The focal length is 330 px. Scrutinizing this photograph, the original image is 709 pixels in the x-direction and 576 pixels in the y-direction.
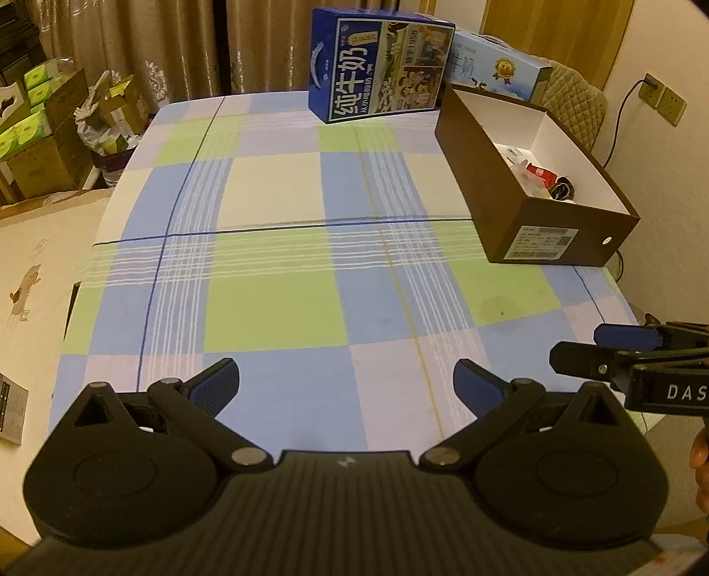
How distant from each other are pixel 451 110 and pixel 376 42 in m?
0.186

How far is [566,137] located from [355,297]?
53.4 cm

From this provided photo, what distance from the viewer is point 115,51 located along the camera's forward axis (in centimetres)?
100.1

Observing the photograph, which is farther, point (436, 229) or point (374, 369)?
point (436, 229)

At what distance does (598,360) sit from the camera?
145 mm

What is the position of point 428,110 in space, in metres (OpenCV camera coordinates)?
(0.188, -0.398, 0.679)

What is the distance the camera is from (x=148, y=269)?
1.185 ft

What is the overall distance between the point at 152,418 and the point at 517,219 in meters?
0.391

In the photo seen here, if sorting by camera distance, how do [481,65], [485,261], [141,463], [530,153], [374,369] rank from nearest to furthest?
[141,463]
[374,369]
[485,261]
[481,65]
[530,153]

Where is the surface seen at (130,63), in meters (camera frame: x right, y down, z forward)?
(-1.085, -1.096, 1.109)

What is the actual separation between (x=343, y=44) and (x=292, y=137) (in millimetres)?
195

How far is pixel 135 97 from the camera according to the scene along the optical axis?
2.795 feet

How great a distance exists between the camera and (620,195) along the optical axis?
1.261 feet

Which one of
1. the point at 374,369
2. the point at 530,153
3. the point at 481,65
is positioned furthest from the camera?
the point at 530,153

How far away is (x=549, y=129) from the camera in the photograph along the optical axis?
0.548 meters

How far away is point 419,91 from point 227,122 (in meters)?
0.410

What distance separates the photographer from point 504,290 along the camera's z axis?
0.390 meters

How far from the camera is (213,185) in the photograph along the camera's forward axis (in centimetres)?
46.0

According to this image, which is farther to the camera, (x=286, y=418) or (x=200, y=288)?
(x=200, y=288)

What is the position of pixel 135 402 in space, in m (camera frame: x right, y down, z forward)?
(-0.063, 0.036, 0.079)

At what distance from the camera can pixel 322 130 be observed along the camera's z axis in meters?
0.576

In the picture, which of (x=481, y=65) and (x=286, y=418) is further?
(x=481, y=65)

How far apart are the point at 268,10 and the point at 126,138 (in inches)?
33.85
